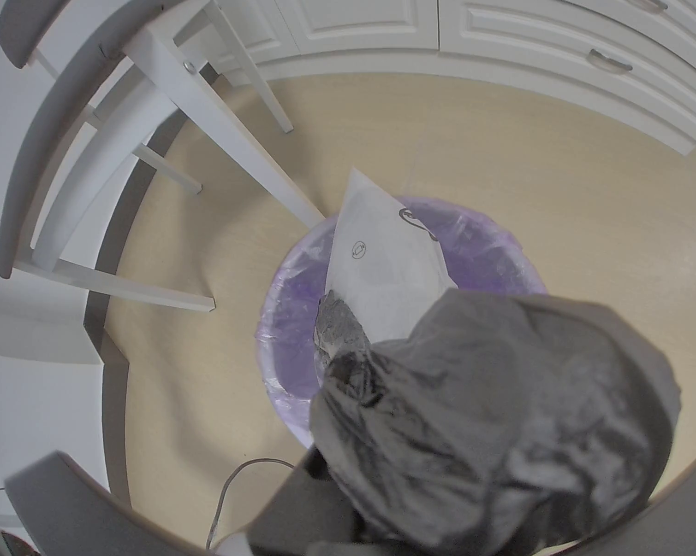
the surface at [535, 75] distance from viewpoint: 34.6 cm
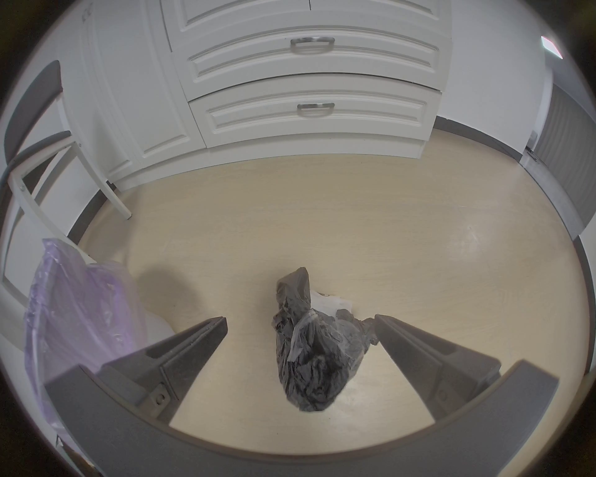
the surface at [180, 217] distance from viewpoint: 41.4 cm
